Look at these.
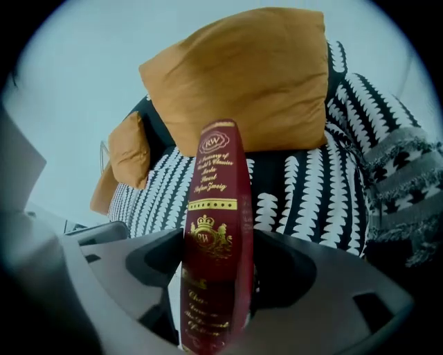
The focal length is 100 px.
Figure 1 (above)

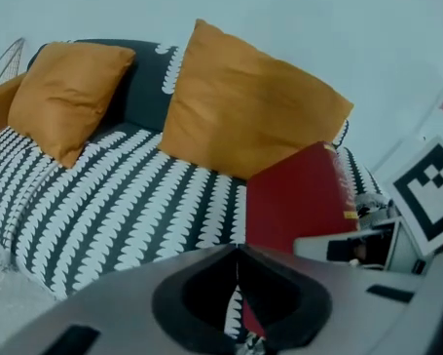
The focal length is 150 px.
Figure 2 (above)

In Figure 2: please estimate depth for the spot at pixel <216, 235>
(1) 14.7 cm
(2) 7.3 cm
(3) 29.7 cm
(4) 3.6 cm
(3) 29.7 cm
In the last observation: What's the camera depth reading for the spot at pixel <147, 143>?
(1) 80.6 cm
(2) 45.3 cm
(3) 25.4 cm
(2) 45.3 cm
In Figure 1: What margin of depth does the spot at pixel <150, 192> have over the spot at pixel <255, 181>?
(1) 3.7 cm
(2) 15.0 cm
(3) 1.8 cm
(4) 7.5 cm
(2) 15.0 cm
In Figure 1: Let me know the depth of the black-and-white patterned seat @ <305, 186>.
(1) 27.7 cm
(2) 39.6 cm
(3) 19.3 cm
(3) 19.3 cm
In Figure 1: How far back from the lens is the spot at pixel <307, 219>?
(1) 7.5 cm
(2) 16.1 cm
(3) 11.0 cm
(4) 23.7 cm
(2) 16.1 cm
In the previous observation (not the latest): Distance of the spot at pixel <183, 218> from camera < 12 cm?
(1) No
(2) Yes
(1) No
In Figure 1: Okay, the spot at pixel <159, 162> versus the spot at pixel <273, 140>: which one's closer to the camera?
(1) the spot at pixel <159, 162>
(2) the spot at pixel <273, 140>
(2) the spot at pixel <273, 140>
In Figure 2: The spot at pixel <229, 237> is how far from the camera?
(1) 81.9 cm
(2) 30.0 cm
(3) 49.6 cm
(2) 30.0 cm
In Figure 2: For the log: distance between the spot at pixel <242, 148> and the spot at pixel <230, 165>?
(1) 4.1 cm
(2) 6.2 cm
(2) 6.2 cm
